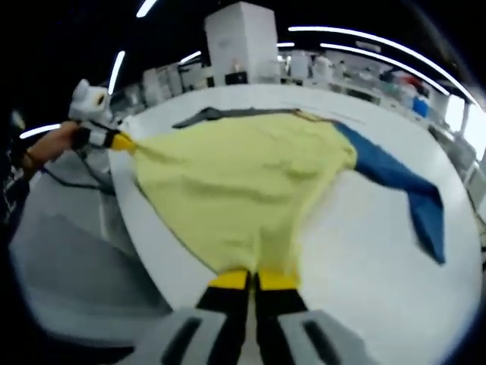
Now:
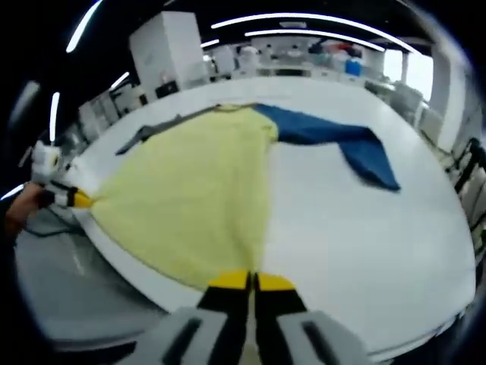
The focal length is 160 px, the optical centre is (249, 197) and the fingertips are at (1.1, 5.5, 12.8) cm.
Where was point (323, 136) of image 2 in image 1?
[395, 180]
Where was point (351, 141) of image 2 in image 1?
[418, 195]
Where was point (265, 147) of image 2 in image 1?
[338, 168]
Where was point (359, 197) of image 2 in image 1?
[406, 254]
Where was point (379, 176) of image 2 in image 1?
[433, 243]
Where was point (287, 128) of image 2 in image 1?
[365, 159]
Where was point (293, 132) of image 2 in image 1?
[370, 165]
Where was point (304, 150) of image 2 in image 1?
[372, 186]
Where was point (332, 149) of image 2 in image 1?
[400, 196]
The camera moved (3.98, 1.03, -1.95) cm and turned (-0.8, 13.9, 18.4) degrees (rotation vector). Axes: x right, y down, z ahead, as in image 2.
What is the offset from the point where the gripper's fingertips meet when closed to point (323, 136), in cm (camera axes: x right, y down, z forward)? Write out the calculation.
In image 1: (395, 180)
Lens distortion: too large to triangulate
Estimated depth ≈ 23.3 cm
Right of the camera ≈ 12.3 cm
Down from the camera ≈ -10.1 cm
Offset = (right, down, depth) - fingertips = (12.3, -10.1, 23.3) - (1.1, 5.5, 12.8) = (11.2, -15.6, 10.5) cm
Between the fingers? no
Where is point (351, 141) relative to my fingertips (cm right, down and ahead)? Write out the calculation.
In image 1: (418, 195)
Lens distortion: too large to triangulate
Estimated depth ≈ 22.4 cm
Right of the camera ≈ 17.7 cm
Down from the camera ≈ -9.6 cm
Offset = (right, down, depth) - fingertips = (17.7, -9.6, 22.4) - (1.1, 5.5, 12.8) = (16.6, -15.1, 9.6) cm
Between the fingers? no
